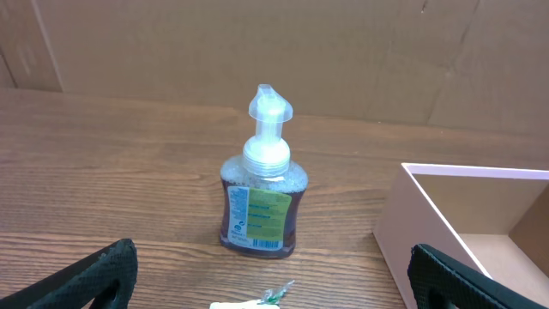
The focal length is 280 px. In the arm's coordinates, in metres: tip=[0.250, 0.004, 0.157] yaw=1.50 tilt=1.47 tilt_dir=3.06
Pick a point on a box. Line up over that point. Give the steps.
Box: at (467, 209)
Where the gripper would land: below the picture
Error right in the picture: about 0.250 m
Error up in the picture: about 0.188 m
Picture right, in the arm's axes = (cos(yaw), sin(yaw)) = (cos(1.50), sin(1.50)) = (0.071, 0.997)
Picture up, in the arm's axes = (-sin(yaw), cos(yaw)) = (-0.997, 0.071)
Move = error right * picture right + error up * picture up = 0.250 * (0.071, 0.997) + 0.188 * (-0.997, 0.071) = (-0.170, 0.263) m
New position = tip + move = (0.250, 0.004) + (-0.170, 0.263) = (0.080, 0.267) m
Distance to move = sqrt((-0.170)^2 + 0.263^2) = 0.313 m
Lined up already (within 0.02 m)? 0.313 >= 0.02, so no
